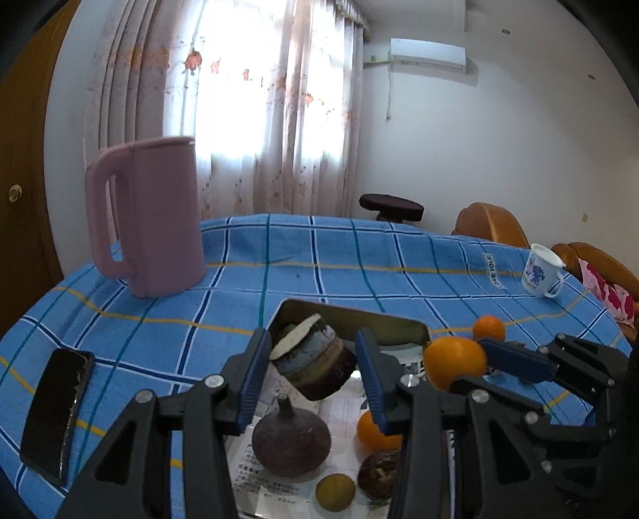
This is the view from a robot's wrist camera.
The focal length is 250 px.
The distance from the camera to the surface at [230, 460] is 0.127 m.
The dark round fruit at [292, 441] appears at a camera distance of 0.113 m.
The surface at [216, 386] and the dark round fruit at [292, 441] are 0.073 m apart.
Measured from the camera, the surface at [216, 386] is 0.072 m away.
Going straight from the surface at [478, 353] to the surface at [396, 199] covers 2.302 m.
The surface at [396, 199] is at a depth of 2.166 m.
